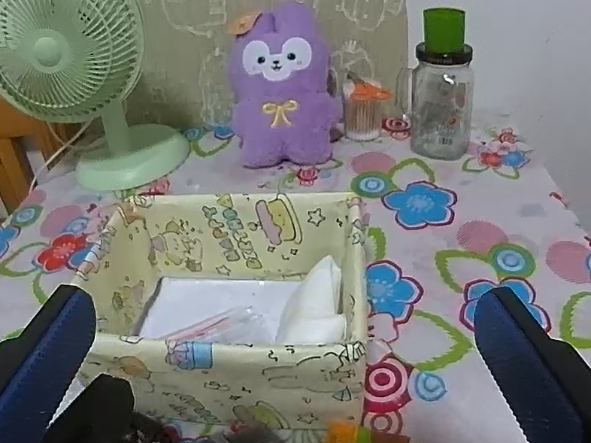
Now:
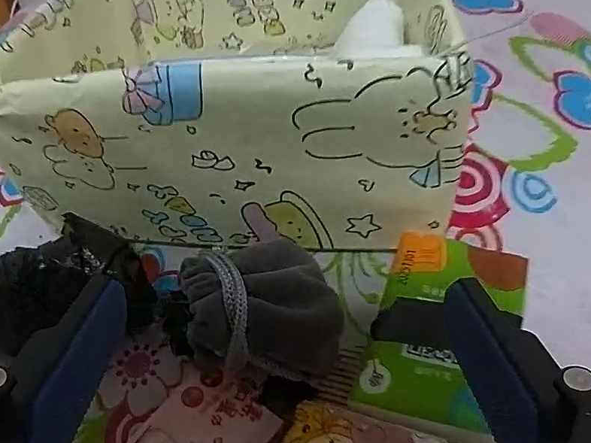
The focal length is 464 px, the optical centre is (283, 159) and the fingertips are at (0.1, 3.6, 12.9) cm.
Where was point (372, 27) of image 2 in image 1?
[317, 295]
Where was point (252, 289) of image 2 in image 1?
out of view
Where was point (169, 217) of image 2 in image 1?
[187, 409]
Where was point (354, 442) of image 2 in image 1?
out of view
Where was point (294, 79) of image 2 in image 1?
[262, 357]
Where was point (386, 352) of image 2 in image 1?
out of view
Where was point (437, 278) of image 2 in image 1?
out of view
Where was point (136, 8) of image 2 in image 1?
[151, 241]
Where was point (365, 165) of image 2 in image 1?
[305, 391]
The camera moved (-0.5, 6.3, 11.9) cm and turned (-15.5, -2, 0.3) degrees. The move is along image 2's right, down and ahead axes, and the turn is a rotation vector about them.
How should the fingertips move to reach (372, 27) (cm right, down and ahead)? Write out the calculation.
In image 1: (317, 295)
Lens distortion: too large to triangulate
Depth by eye ≈ 19.5 cm
Right of the camera ≈ 3.9 cm
Down from the camera ≈ -5.8 cm
Offset = (right, down, depth) - fingertips = (3.9, -5.8, 19.5) - (0.1, 3.6, 12.9) = (3.8, -9.4, 6.6) cm
If I closed now, would that point be between the fingertips? no
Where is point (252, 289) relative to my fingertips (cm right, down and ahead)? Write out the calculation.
In image 1: out of view, so can't triangulate
Depth by eye ≈ 14.4 cm
Right of the camera ≈ -1.0 cm
Down from the camera ≈ 4.2 cm
Offset = (right, down, depth) - fingertips = (-1.0, 4.2, 14.4) - (0.1, 3.6, 12.9) = (-1.1, 0.6, 1.5) cm
If I closed now, would that point be between the fingertips? maybe
